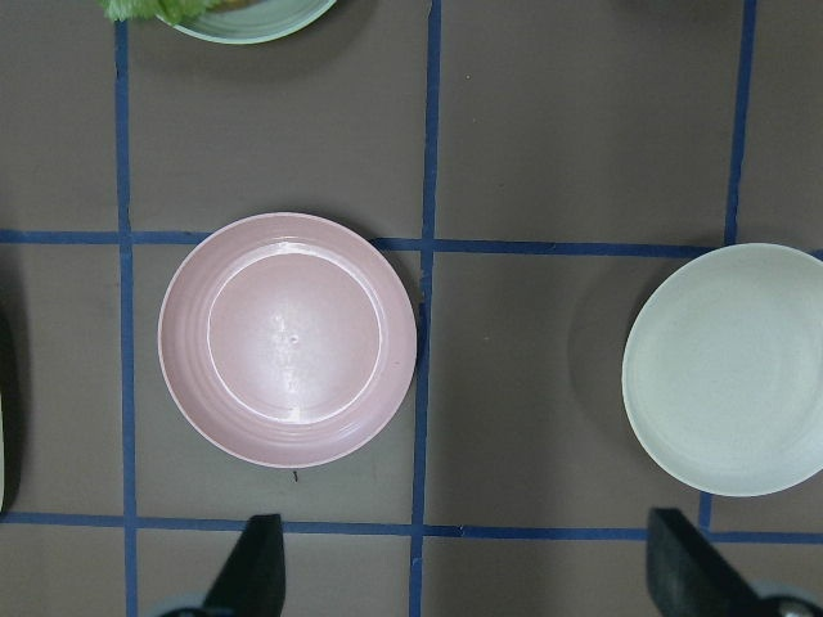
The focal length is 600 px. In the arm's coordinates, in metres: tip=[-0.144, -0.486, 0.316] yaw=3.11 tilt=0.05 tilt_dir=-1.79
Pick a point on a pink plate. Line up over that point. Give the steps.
Pink plate: at (287, 334)
Going straight down, the gripper lands at: (429, 354)
Offset right in the image: about -0.117 m
Offset up in the image: about 0.019 m
Image right, in the arm's axes = (cos(yaw), sin(yaw)) = (cos(3.11), sin(3.11)) = (-1.000, 0.032)
Image up, in the arm's axes = (-sin(yaw), cos(yaw)) = (-0.032, -1.000)
Move = offset right * image right + offset up * image up = -0.117 * (-1.000, 0.032) + 0.019 * (-0.032, -1.000) = (0.116, -0.023) m
New position = tip + move = (-0.144, -0.486) + (0.116, -0.023) = (-0.028, -0.509) m
Distance to move = sqrt(0.116^2 + (-0.023)^2) = 0.118 m
Lined up to begin with (within 0.02 m)? 0.118 >= 0.02, so no
